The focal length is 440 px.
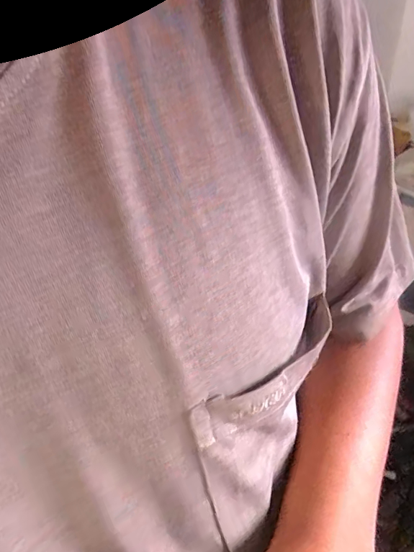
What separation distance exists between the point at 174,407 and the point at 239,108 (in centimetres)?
11.7

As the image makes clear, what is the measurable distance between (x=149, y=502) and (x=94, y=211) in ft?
0.364

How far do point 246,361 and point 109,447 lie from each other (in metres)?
0.060

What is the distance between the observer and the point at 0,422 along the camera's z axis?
0.477 feet

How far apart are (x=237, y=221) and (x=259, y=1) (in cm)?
8.3

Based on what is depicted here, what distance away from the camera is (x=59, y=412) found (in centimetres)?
14.9

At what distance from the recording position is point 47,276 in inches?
5.77

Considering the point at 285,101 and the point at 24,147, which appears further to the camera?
the point at 285,101

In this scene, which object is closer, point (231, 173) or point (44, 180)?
point (44, 180)

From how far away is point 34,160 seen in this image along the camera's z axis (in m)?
0.148

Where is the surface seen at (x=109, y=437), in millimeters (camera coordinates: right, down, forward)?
(-35, 58, 155)

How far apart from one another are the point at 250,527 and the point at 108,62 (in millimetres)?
201

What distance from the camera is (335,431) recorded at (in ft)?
0.785

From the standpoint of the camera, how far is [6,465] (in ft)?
0.483

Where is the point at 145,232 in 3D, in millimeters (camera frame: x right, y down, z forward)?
(-20, -14, 155)

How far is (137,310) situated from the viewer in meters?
0.152

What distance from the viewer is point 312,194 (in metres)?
0.194

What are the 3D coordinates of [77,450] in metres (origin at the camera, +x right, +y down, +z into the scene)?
(-0.045, 0.062, 0.153)

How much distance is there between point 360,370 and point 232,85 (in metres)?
0.189

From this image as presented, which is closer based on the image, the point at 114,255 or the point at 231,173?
the point at 114,255

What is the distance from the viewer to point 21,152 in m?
0.147
